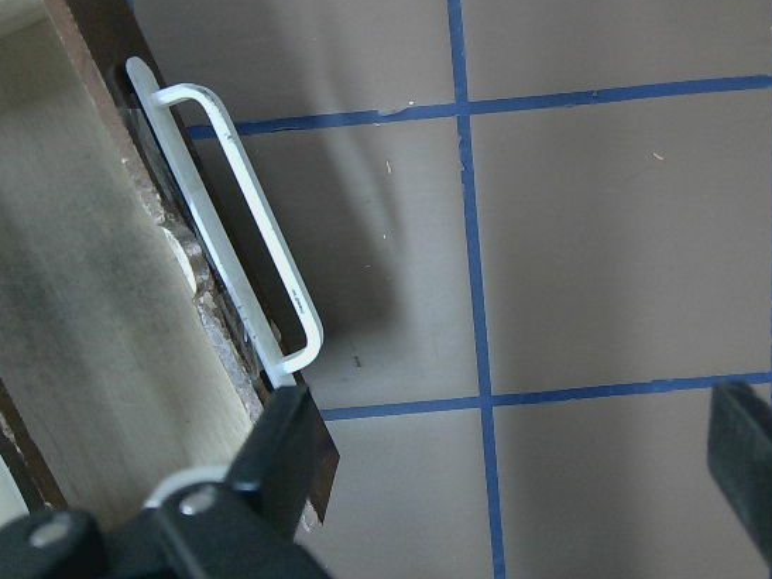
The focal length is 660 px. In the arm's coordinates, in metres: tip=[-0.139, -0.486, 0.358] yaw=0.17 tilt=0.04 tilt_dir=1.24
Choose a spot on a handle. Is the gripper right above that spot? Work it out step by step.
Handle: pixel (155, 99)
Going straight down, the gripper lands at: (479, 209)
Error right in the picture ≈ -0.169 m
Error up in the picture ≈ 0.080 m
Picture right, in the arm's axes = (cos(yaw), sin(yaw)) = (cos(0.17), sin(0.17)) = (0.986, 0.169)
Picture up, in the arm's axes = (-sin(yaw), cos(yaw)) = (-0.169, 0.986)
Move = error right * picture right + error up * picture up = -0.169 * (0.986, 0.169) + 0.080 * (-0.169, 0.986) = (-0.180, 0.050) m
Target = tip + move = (-0.139, -0.486) + (-0.180, 0.050) = (-0.319, -0.436) m
Distance to move = sqrt((-0.180)^2 + 0.050^2) = 0.187 m
Lined up (within 0.02 m)? 0.187 >= 0.02, so no
